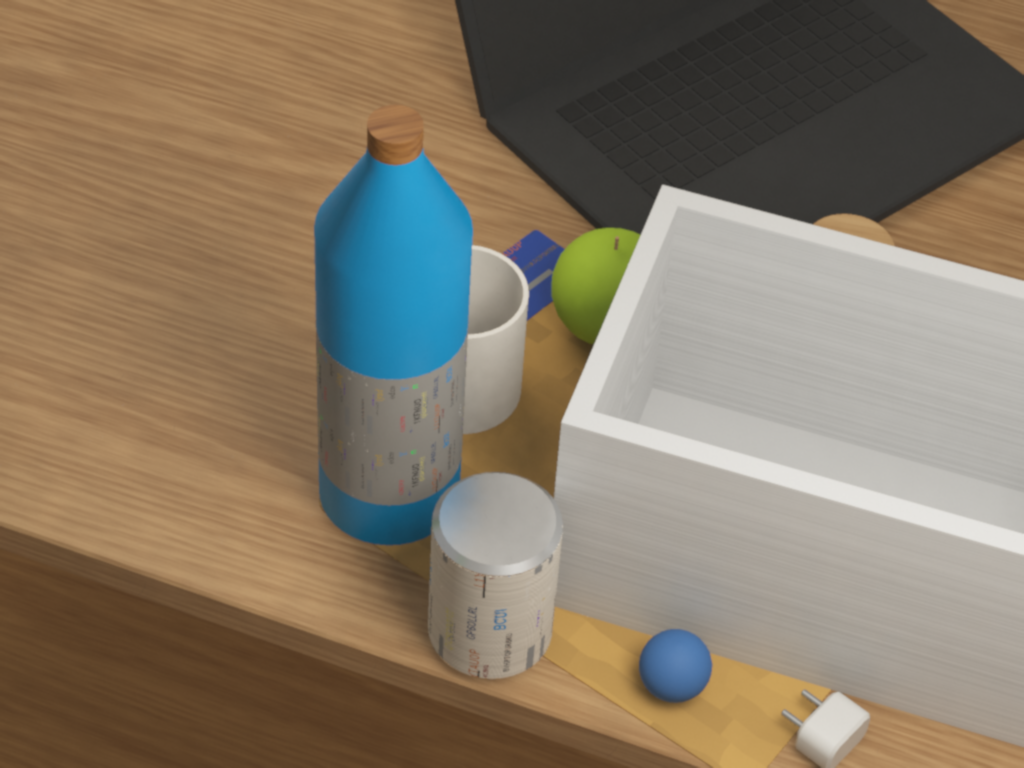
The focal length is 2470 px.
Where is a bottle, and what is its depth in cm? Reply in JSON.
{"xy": [391, 336], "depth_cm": 136.9}
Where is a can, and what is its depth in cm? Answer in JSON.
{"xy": [493, 574], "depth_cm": 137.0}
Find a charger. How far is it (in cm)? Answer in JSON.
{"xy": [829, 728], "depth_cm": 141.0}
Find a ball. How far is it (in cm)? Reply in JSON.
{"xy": [675, 665], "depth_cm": 141.8}
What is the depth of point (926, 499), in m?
1.553
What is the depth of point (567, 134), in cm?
174.3
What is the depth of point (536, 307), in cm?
164.8
